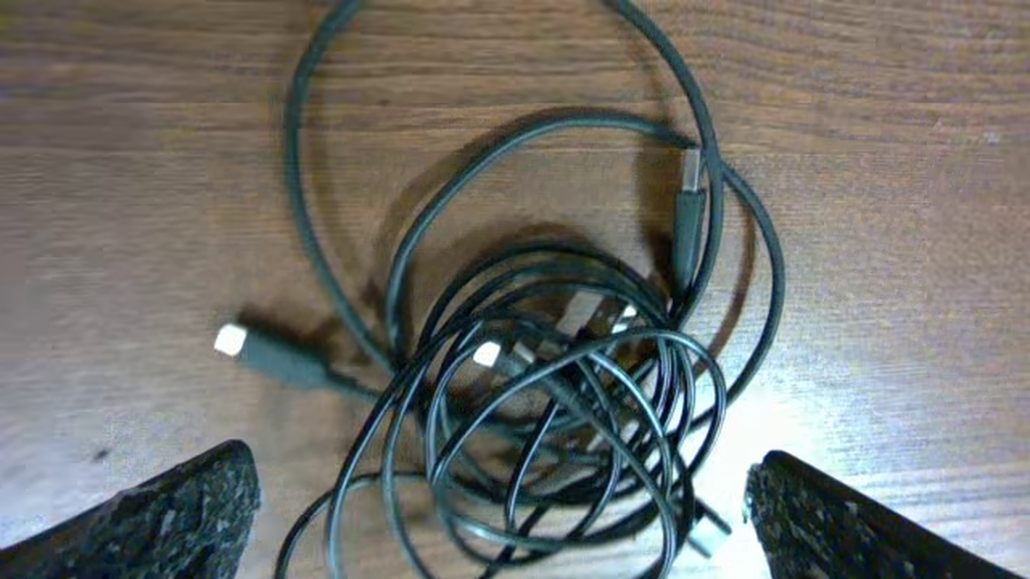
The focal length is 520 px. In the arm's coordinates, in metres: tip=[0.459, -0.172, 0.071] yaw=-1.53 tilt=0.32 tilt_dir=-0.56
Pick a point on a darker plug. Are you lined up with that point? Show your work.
Darker plug: pixel (689, 192)
Where the gripper would land: (473, 358)
Error right in the picture: about 0.069 m
Error up in the picture: about 0.051 m
Picture right, in the arm's axes = (cos(yaw), sin(yaw)) = (cos(-1.53), sin(-1.53)) = (0.041, -0.999)
Picture up, in the arm's axes = (-sin(yaw), cos(yaw)) = (0.999, 0.041)
Move = error right * picture right + error up * picture up = 0.069 * (0.041, -0.999) + 0.051 * (0.999, 0.041) = (0.054, -0.067) m
New position = tip + move = (0.459, -0.172) + (0.054, -0.067) = (0.513, -0.239) m
Length of the move = sqrt(0.054^2 + (-0.067)^2) = 0.086 m
Lined up (within 0.02 m)? 0.086 >= 0.02, so no
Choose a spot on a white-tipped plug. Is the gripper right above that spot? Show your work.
White-tipped plug: pixel (238, 340)
Where the gripper would land: (473, 358)
Error right in the picture: about -0.067 m
Error up in the picture: about 0.009 m
Picture right, in the arm's axes = (cos(yaw), sin(yaw)) = (cos(-1.53), sin(-1.53)) = (0.041, -0.999)
Picture up, in the arm's axes = (-sin(yaw), cos(yaw)) = (0.999, 0.041)
Move = error right * picture right + error up * picture up = -0.067 * (0.041, -0.999) + 0.009 * (0.999, 0.041) = (0.006, 0.067) m
New position = tip + move = (0.459, -0.172) + (0.006, 0.067) = (0.465, -0.105) m
Length of the move = sqrt(0.006^2 + 0.067^2) = 0.067 m
Lined up (within 0.02 m)? 0.067 >= 0.02, so no
